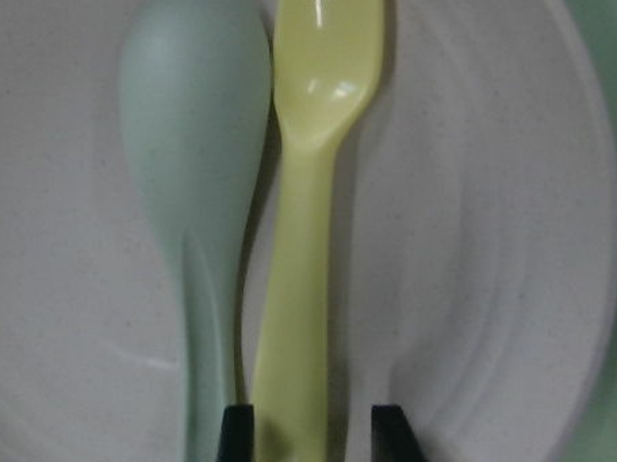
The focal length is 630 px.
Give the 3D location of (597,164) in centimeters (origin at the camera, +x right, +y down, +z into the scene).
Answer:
(5.6, -1.3, 12.5)

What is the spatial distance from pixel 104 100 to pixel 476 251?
0.098 meters

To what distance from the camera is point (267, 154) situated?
0.151m

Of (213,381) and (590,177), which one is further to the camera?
(213,381)

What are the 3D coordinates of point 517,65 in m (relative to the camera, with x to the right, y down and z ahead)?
(0.042, -0.034, 0.130)

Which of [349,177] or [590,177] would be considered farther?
[349,177]

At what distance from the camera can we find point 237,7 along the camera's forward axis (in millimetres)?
138

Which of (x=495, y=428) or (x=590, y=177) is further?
(x=495, y=428)

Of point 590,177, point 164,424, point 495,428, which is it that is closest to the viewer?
point 590,177

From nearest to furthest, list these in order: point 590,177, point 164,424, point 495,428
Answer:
point 590,177
point 495,428
point 164,424

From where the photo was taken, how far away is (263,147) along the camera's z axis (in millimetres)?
150

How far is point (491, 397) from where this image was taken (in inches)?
5.93

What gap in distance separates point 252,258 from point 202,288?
0.015 meters

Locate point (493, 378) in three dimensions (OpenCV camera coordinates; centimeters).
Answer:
(4.3, 3.5, 15.1)

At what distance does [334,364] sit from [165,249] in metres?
0.053

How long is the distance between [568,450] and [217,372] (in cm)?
9.2

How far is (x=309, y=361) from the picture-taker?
0.153m

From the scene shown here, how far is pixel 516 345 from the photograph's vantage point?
0.483ft

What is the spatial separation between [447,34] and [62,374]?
0.433ft

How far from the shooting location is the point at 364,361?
0.162 meters

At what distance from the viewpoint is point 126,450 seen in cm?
17.2

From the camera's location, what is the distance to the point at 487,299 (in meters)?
0.152

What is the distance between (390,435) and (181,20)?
0.103m
